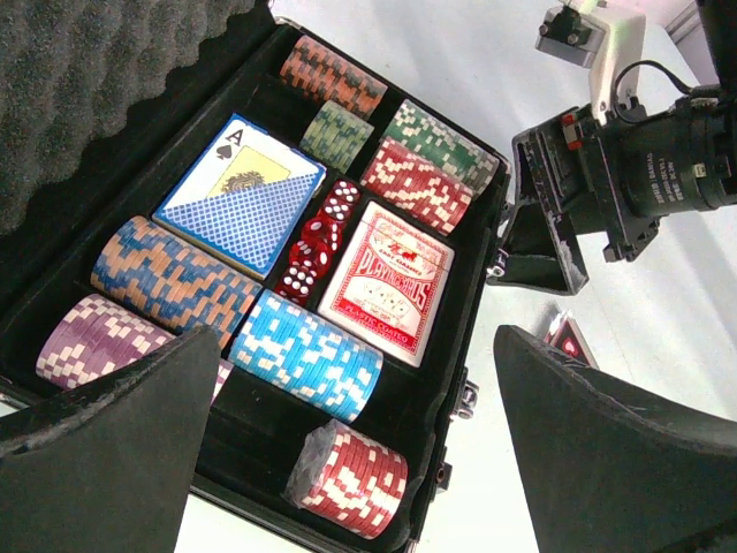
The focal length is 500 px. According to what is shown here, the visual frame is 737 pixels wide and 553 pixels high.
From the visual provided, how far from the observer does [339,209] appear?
29.8cm

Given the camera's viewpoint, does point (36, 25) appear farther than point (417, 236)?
No

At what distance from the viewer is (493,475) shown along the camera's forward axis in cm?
29.8

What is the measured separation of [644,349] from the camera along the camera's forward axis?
41.4cm

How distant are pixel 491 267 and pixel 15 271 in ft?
0.832

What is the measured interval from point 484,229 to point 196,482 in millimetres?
224

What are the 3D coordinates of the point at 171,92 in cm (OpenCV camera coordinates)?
(-10.9, -10.1, 27.0)

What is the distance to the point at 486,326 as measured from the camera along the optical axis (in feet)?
1.145

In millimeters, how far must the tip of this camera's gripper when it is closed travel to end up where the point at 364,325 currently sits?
123

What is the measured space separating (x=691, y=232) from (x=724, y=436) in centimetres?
56.3

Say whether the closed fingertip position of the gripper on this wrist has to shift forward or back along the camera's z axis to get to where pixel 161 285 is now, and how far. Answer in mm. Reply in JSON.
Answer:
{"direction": "forward", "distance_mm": 67}

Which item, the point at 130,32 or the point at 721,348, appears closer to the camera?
the point at 130,32

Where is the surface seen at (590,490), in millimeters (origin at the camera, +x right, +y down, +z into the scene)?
(39, 38, 88)

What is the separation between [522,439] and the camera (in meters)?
0.123

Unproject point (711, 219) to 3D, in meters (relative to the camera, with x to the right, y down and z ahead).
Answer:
(0.394, -0.066, 0.572)

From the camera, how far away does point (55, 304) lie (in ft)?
0.682

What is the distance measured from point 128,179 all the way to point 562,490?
0.762ft

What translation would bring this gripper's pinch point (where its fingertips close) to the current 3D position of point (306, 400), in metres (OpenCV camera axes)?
(-0.024, 0.041, 0.087)

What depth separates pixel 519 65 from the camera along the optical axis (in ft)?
1.766

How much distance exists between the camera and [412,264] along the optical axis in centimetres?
30.6

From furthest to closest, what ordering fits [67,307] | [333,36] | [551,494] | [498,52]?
1. [498,52]
2. [333,36]
3. [67,307]
4. [551,494]

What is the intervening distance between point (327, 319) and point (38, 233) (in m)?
0.138

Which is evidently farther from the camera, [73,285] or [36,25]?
[73,285]

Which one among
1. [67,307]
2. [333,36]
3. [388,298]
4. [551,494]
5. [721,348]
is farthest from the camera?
[721,348]

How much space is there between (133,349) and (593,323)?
0.344m

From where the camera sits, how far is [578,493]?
93 mm

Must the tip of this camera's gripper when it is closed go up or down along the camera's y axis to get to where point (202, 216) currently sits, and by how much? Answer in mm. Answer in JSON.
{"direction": "up", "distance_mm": 50}
